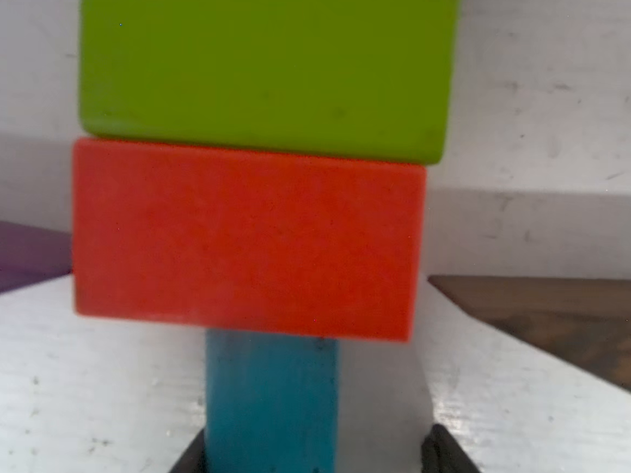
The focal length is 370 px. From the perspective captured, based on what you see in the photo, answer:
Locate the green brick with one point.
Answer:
(268, 47)

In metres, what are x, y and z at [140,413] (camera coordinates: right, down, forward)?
(-0.044, 0.041, 0.092)

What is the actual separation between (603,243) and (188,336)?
0.324 ft

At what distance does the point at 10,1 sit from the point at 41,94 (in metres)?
0.019

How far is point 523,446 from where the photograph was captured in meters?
0.091

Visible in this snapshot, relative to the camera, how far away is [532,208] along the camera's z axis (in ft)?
0.270

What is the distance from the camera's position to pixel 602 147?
80mm

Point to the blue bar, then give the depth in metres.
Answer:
(270, 453), 0.077 metres

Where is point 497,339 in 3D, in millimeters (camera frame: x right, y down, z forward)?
(43, 23, 87)

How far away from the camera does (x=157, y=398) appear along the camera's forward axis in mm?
92

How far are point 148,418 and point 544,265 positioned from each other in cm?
10.2

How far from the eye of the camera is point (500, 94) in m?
0.079

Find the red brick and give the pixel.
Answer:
[247, 238]

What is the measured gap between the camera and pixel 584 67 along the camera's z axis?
0.256 feet

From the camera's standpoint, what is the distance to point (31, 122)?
0.083 m

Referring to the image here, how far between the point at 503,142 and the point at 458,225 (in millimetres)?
19

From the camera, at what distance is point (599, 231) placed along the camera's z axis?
0.083 meters
